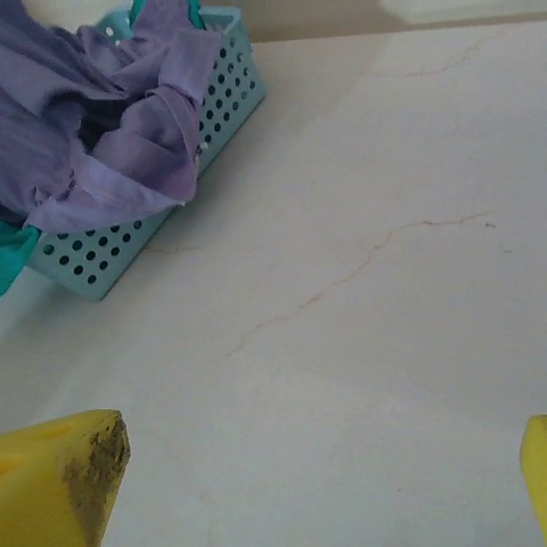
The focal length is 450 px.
Question: Is the horizontal gap from the basket at (88, 261) to the right edge bigger than half the image width?
Answer: Yes.

Question: To drag the basket at (88, 261) toward the centre of the photo, which way should it be pulled, left or right?
Answer: Right.

